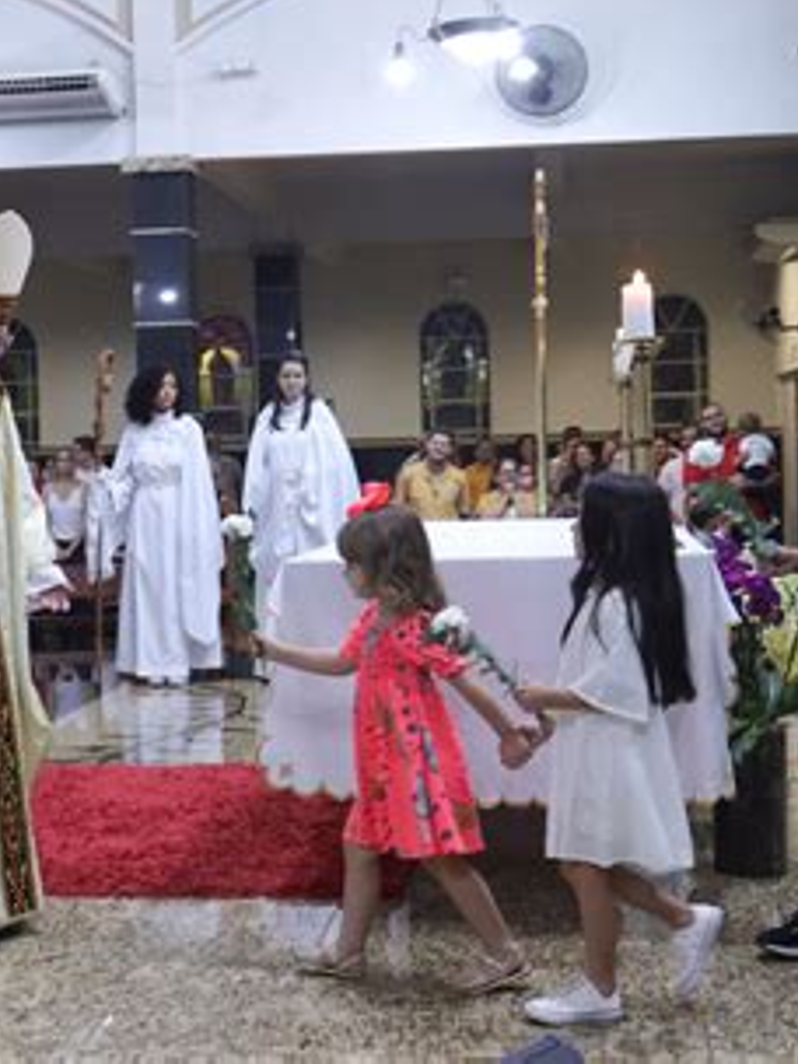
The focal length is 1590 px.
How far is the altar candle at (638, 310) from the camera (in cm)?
421.9
